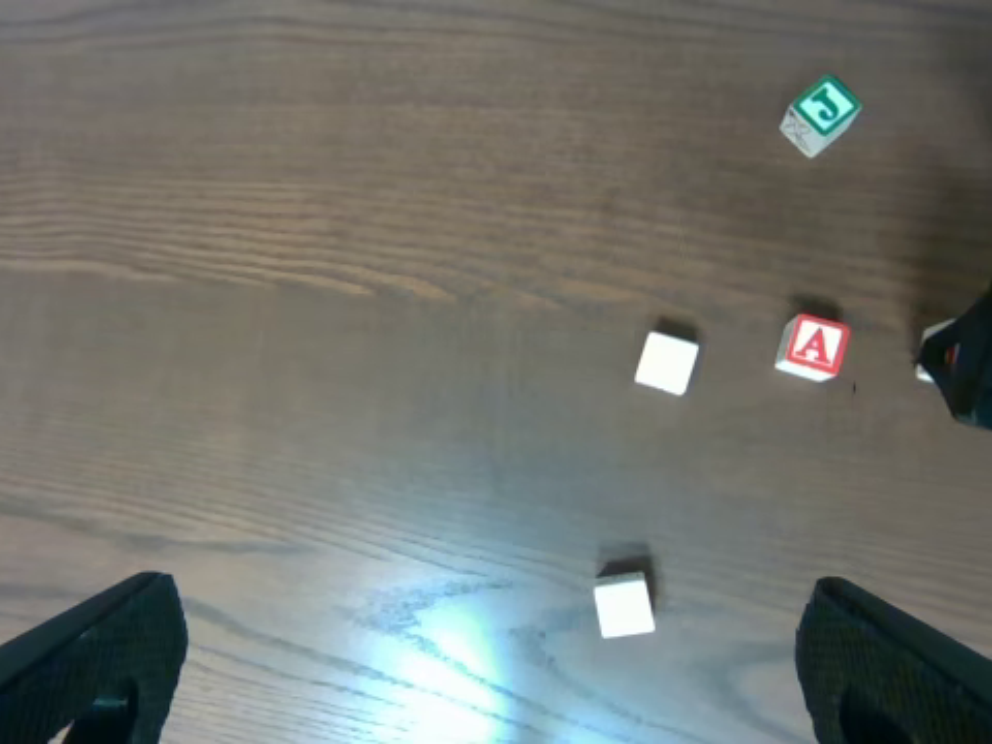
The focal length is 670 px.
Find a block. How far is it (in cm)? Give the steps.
Location: (813, 348)
Opposite edges: (782, 338), (842, 356)
Apparent size = sqrt((842 - 782)^2 + (356 - 338)^2) = 63 px
True size: about 3.4 cm
Depth = focal length * true size / apparent size = 670 * 3.4 / 63 = 36.2 cm
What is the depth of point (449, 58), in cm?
48.9
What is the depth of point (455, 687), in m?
0.433
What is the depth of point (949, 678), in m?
0.066
